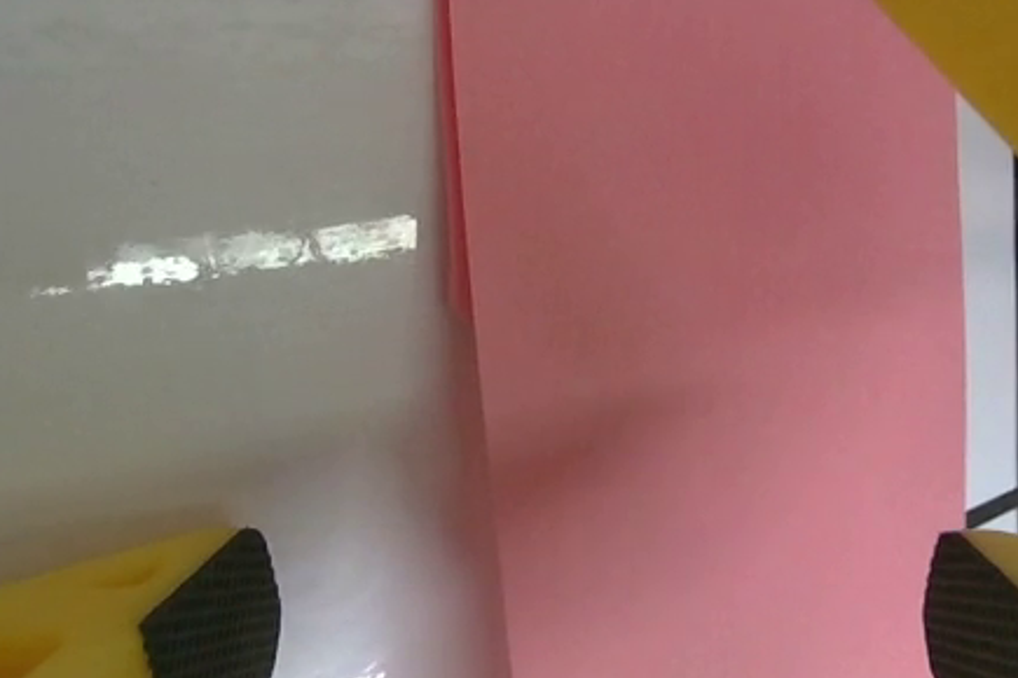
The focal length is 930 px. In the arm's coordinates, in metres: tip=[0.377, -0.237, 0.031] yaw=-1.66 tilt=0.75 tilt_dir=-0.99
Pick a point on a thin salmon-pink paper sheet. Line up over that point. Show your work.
Thin salmon-pink paper sheet: at (710, 148)
Spot straight below the gripper: (497, 515)
Offset right in the image ≈ 0.033 m
Offset up in the image ≈ 0.045 m
Image right, in the arm's axes = (cos(yaw), sin(yaw)) = (cos(-1.66), sin(-1.66)) = (-0.089, -0.996)
Image up, in the arm's axes = (-sin(yaw), cos(yaw)) = (0.996, -0.089)
Move = offset right × image right + offset up × image up = 0.033 × (-0.089, -0.996) + 0.045 × (0.996, -0.089) = (0.042, -0.037) m
New position = tip + move = (0.377, -0.237) + (0.042, -0.037) = (0.419, -0.274) m
Distance to move = √(0.042² + (-0.037)²) = 0.056 m
Lined up before the move (within 0.02 m)? 0.056 ≥ 0.02, so no
